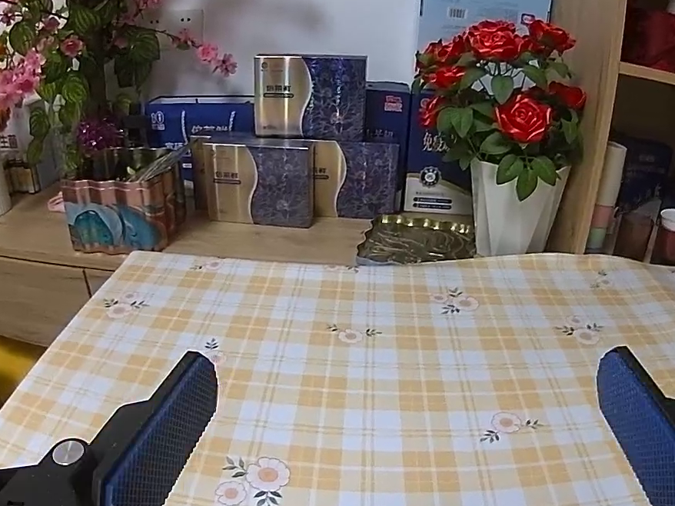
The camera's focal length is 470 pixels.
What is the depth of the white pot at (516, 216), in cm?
82.0
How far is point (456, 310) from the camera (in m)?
0.644
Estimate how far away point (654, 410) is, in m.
0.079
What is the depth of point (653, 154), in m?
1.008
